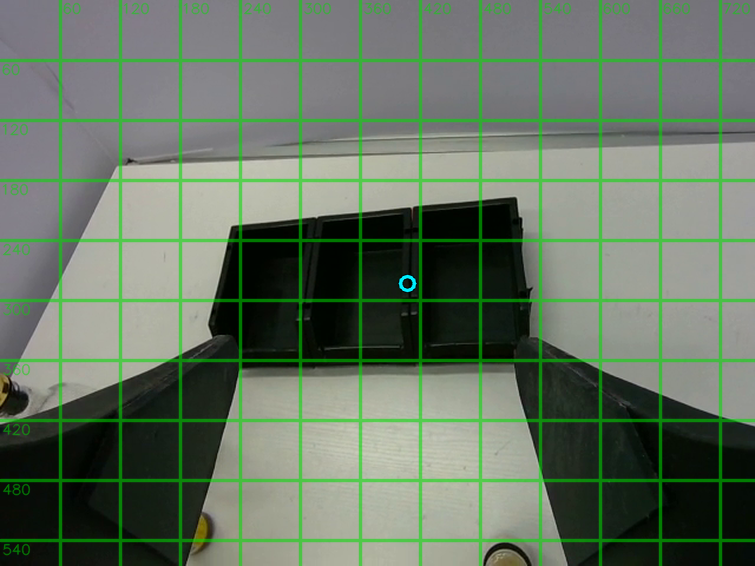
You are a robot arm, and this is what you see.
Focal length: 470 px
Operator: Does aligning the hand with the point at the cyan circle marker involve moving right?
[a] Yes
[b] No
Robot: a
